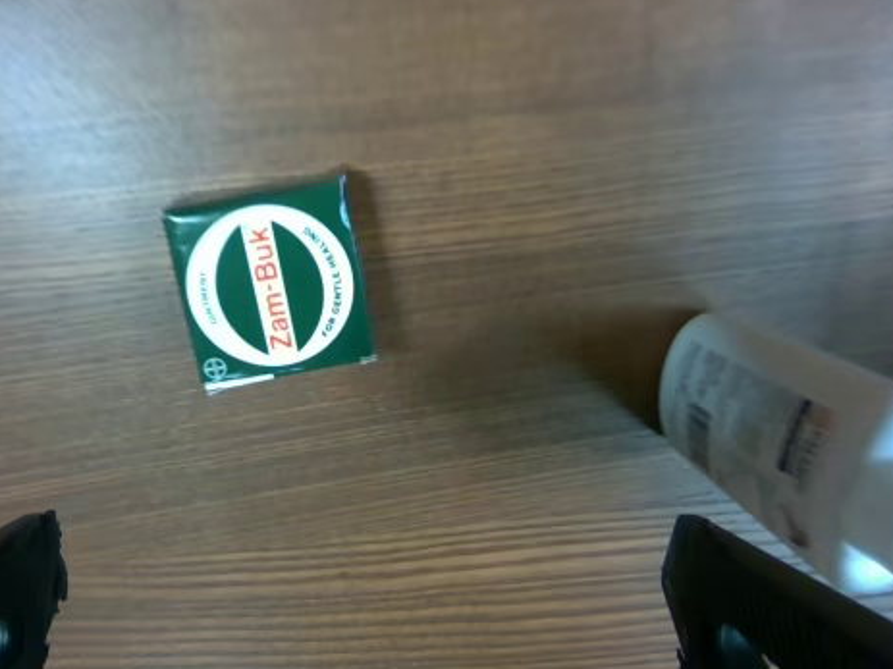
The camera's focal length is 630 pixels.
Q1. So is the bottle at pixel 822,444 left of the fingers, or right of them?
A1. right

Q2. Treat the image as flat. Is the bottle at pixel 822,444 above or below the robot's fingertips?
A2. above

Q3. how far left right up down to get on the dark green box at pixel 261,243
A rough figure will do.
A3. left: 4 centimeters / up: 0 centimeters

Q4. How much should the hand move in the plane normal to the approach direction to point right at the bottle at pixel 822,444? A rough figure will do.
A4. right: 13 centimeters / down: 3 centimeters

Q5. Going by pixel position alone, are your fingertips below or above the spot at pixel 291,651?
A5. above

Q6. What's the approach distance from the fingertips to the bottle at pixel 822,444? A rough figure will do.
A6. 7 centimeters

